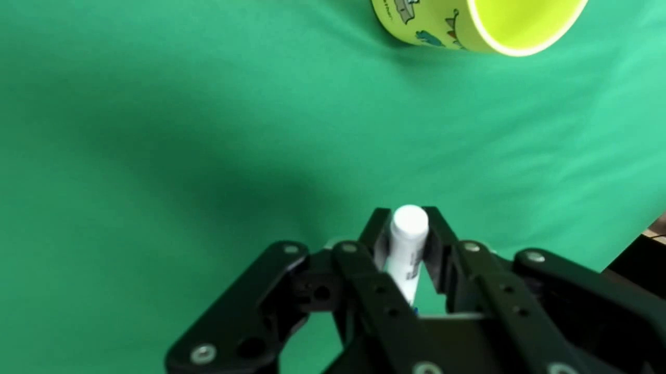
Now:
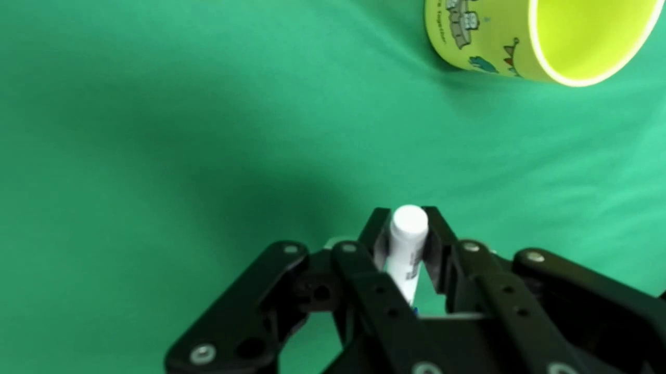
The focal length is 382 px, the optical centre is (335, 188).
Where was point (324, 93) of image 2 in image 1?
[272, 78]
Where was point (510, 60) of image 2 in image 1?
[453, 33]
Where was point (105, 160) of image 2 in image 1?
[44, 164]
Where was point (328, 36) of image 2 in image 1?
[270, 18]
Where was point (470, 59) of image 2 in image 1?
[416, 34]
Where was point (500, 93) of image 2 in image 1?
[453, 67]
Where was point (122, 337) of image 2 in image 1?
[86, 345]
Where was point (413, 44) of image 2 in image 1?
[361, 22]
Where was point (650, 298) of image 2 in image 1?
on the gripper
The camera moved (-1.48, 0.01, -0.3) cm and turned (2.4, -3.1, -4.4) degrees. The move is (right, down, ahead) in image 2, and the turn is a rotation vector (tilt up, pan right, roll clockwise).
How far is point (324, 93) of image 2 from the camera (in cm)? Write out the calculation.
Same point in image 1: (272, 78)
Lens distortion: small
Without the rotation = (272, 78) rotated by (-2.4, 3.1, 4.4) degrees = (301, 92)
Disparity in x = 301 - 324 = -23 px
Pixels from centre = 301 - 335 = -34 px
Depth = (focal length * move right - pixels from centre * move ahead) / disparity = (382 * (-1.48) - (-34) * (-0.3)) / (-23) = (-565.36 - 10.2) / (-23) = -575.56 / (-23) = 25.0 cm
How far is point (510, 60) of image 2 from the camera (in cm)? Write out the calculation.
Same point in image 1: (453, 33)
Lens distortion: small
Without the rotation = (453, 33) rotated by (-2.4, 3.1, 4.4) degrees = (485, 59)
Disparity in x = 485 - 510 = -25 px
Pixels from centre = 485 - 335 = 150 px
Depth = (focal length * move right - pixels from centre * move ahead) / disparity = (382 * (-1.48) - 150 * (-0.3)) / (-25) = (-565.36 - (-45)) / (-25) = -520.36 / (-25) = 20.8 cm
